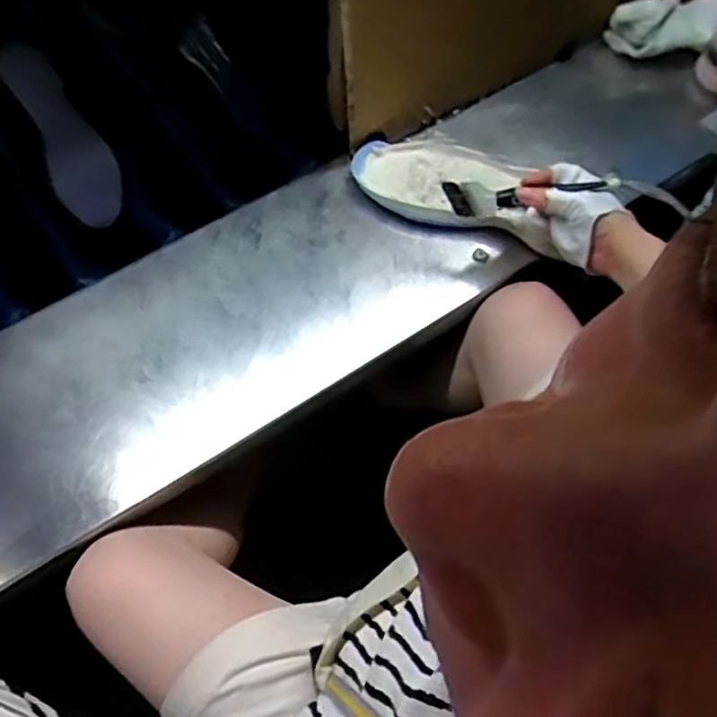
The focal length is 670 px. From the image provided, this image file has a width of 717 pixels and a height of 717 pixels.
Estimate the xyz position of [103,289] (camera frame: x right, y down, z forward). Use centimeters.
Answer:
(-27.5, -7.5, 72.2)

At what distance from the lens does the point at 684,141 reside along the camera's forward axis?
2.718ft

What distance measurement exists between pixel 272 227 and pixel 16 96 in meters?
0.354

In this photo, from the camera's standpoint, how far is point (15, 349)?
696 mm

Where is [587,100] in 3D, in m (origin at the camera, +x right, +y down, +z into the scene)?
(0.302, -0.341, 0.890)

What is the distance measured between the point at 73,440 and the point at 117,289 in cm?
17.5

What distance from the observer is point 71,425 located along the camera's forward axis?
2.095 feet

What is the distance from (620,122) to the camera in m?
0.864

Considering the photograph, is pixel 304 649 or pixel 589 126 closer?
pixel 304 649

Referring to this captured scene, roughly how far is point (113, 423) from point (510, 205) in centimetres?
44.2

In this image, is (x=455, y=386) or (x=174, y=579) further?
(x=455, y=386)

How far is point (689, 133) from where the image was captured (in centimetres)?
83.3

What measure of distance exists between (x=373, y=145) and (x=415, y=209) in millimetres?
98

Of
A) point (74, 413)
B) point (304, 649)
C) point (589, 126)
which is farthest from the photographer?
point (589, 126)

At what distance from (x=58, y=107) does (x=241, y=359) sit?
39.0cm

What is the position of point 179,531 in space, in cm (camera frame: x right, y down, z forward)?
(-17.4, 16.8, 65.1)

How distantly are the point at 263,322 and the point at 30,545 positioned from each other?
318mm

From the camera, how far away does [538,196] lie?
2.117 feet

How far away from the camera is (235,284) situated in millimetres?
713

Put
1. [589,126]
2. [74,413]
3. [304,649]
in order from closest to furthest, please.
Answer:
[304,649] → [74,413] → [589,126]

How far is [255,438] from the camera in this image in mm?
675

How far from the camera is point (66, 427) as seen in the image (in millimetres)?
639

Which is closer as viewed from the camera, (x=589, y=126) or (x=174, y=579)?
(x=174, y=579)
